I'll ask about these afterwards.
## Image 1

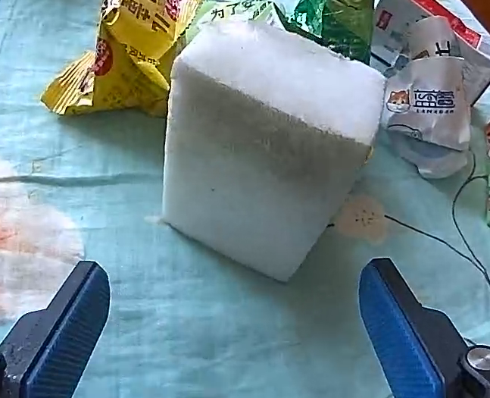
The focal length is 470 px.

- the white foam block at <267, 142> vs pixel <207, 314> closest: white foam block at <267, 142>
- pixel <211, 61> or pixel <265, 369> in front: pixel <211, 61>
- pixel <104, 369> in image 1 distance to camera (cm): 12.6
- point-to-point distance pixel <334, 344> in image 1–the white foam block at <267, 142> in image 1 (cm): 8.3
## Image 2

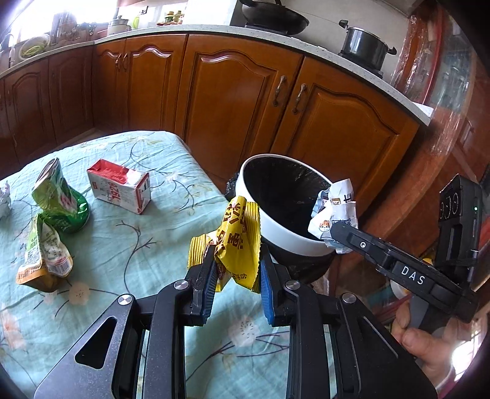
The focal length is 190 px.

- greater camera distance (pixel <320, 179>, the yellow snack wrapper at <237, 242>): pixel <320, 179>
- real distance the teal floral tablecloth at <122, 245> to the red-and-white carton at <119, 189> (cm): 6.5
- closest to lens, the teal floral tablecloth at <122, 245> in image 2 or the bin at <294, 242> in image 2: teal floral tablecloth
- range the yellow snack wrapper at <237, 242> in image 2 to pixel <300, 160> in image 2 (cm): 62.4
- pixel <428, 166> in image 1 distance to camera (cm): 21.7
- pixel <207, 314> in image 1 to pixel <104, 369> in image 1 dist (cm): 3.7
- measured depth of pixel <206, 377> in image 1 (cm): 13.4
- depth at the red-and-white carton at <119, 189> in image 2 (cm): 19.2
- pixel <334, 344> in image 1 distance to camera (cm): 15.3
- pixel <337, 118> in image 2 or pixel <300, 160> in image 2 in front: pixel <337, 118> in image 2
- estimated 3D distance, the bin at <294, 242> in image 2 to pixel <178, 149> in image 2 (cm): 25.3
